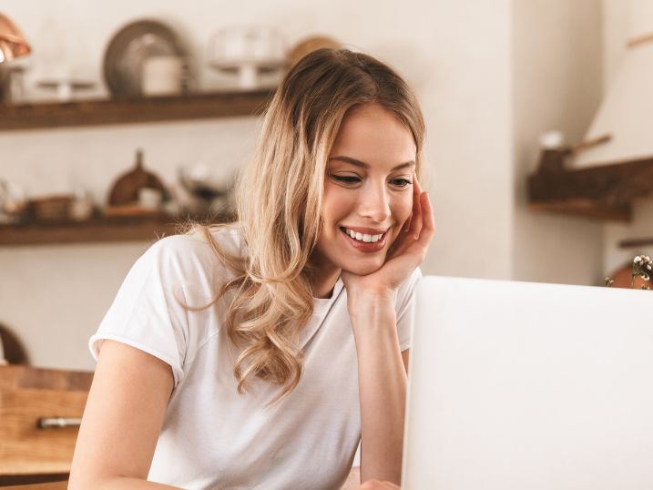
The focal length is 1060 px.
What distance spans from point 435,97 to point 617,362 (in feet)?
9.17

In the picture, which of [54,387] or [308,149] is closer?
[308,149]

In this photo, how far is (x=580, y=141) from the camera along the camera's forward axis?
4.04 meters

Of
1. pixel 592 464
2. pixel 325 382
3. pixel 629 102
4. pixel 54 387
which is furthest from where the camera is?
pixel 629 102

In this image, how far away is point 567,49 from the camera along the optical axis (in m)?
4.02

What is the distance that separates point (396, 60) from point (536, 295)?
2884 mm

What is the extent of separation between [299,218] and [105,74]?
2669 mm

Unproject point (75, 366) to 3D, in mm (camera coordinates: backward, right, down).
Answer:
(-4095, -959, 464)

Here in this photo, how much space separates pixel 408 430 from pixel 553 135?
2.80 meters

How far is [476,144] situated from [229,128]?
94cm

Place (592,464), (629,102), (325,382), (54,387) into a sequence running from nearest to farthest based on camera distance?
(592,464), (325,382), (54,387), (629,102)

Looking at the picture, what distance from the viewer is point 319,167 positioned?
153 cm

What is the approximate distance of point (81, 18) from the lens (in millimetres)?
4217

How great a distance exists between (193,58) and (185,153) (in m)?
0.37

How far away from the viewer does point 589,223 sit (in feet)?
13.2

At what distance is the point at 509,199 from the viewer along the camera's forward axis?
12.2 feet

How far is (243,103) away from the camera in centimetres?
375

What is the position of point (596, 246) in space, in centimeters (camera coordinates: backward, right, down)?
(-404, 103, 1)

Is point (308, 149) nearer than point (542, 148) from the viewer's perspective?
Yes

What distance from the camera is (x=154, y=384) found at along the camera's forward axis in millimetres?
1425

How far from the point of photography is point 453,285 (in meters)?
1.06

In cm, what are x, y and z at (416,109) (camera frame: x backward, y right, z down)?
(-165, 14, -21)

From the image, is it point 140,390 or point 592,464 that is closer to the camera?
point 592,464
